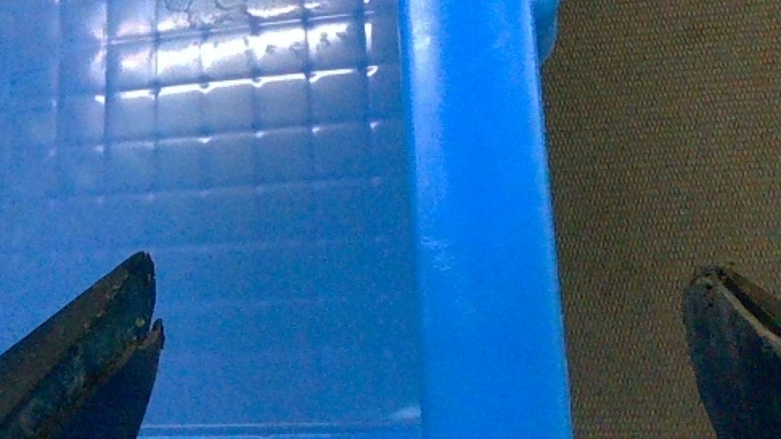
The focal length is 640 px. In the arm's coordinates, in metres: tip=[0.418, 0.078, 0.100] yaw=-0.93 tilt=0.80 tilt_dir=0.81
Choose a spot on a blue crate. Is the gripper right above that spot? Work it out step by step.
Blue crate: at (228, 31)
Spot straight below the gripper: (420, 269)
Error right in the picture ≈ -0.086 m
Error up in the picture ≈ 0.097 m
Picture right, in the arm's axes = (cos(yaw), sin(yaw)) = (cos(-0.93), sin(-0.93)) = (0.598, -0.802)
Picture up, in the arm's axes = (-sin(yaw), cos(yaw)) = (0.802, 0.598)
Move = error right * picture right + error up * picture up = -0.086 * (0.598, -0.802) + 0.097 * (0.802, 0.598) = (0.026, 0.127) m
New position = tip + move = (0.418, 0.078) + (0.026, 0.127) = (0.444, 0.205) m
Length of the move = sqrt(0.026^2 + 0.127^2) = 0.130 m
Lined up (within 0.02 m)? 0.130 >= 0.02, so no
